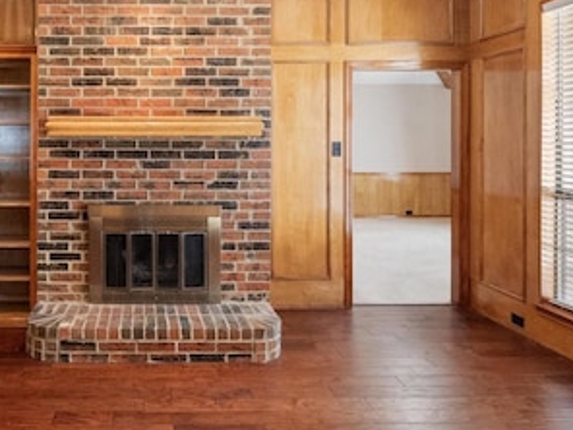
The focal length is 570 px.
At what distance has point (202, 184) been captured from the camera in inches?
150

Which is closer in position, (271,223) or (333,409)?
(333,409)

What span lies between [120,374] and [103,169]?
1322mm

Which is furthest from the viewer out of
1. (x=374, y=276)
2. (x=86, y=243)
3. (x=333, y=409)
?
(x=374, y=276)

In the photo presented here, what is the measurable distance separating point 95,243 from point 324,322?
1.74m

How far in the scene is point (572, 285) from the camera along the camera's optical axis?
400 centimetres

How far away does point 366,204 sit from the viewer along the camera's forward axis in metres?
10.3

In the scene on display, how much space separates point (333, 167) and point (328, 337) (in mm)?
1309

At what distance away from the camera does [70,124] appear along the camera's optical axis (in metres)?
3.32

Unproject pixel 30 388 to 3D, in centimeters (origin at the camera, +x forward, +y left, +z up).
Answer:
(288, 135, -92)

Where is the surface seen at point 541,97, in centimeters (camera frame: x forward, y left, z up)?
(403, -158, 78)

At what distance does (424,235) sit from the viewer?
8.43m

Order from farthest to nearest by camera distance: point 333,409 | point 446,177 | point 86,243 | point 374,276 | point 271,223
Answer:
1. point 446,177
2. point 374,276
3. point 271,223
4. point 86,243
5. point 333,409

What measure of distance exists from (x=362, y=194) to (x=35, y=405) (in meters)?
8.06

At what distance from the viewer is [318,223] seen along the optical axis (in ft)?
15.1

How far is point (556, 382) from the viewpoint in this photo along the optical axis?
3564 mm

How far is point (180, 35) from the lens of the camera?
3671 millimetres

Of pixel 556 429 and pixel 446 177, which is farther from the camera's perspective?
pixel 446 177

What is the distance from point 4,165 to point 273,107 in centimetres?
218

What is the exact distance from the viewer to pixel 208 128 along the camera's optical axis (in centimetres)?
358

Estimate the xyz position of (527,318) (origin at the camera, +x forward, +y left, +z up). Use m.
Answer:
(4.30, -1.52, -0.65)

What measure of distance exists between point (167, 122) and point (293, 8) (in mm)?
1586
